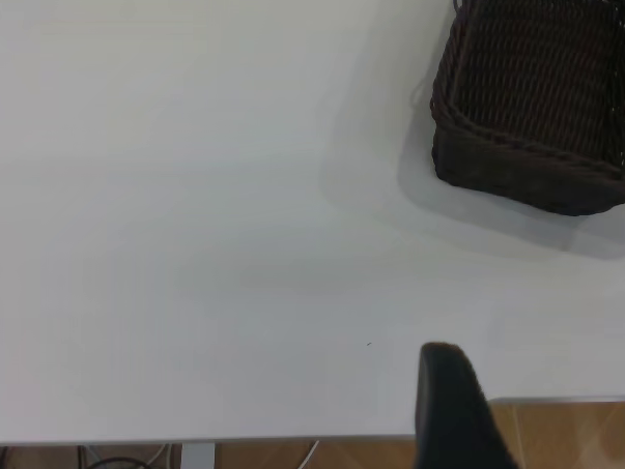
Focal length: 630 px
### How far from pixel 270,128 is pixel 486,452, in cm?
48.4

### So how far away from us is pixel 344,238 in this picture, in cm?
51.1

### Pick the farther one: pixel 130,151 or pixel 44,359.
pixel 130,151

